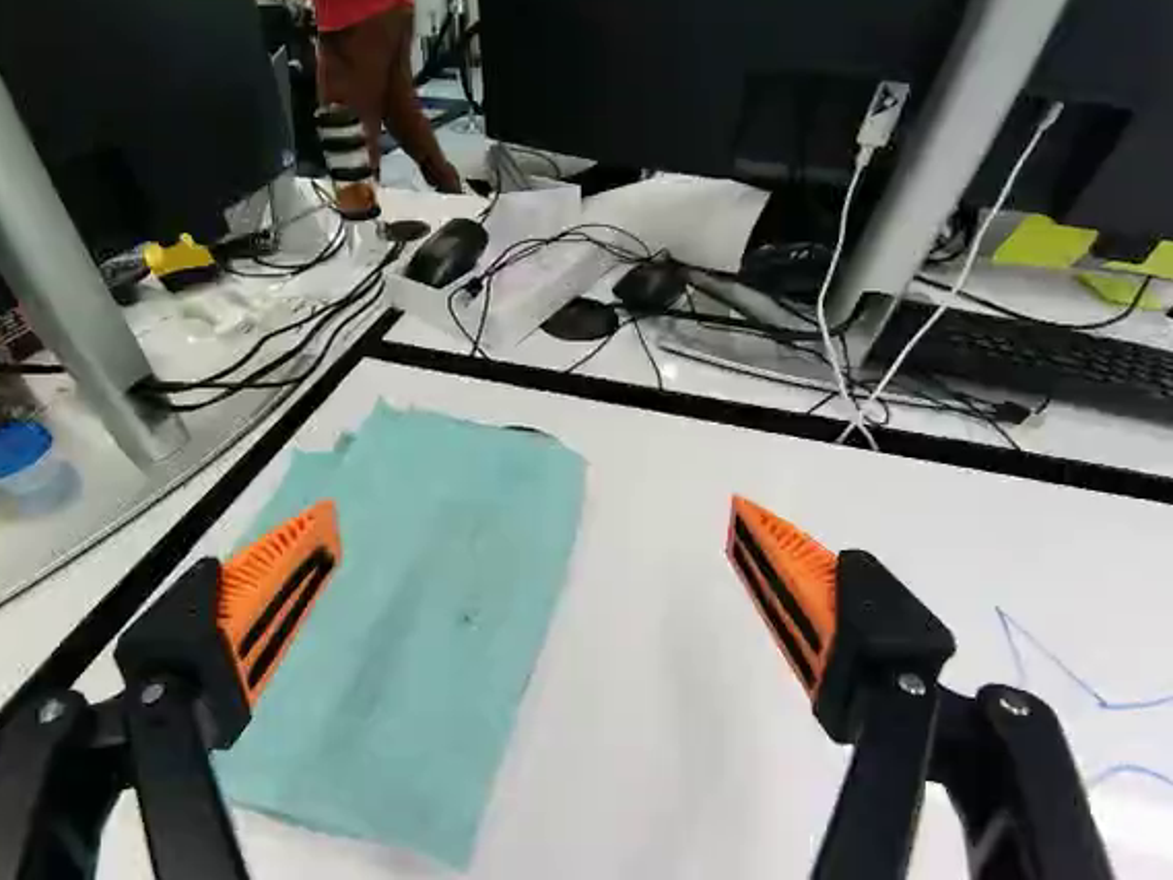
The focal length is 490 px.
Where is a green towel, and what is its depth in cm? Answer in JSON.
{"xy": [442, 613], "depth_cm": 28.5}
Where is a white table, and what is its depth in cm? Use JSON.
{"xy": [677, 716], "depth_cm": 25.8}
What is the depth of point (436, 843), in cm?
21.3
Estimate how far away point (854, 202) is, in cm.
44.7
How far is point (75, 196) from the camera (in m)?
0.367
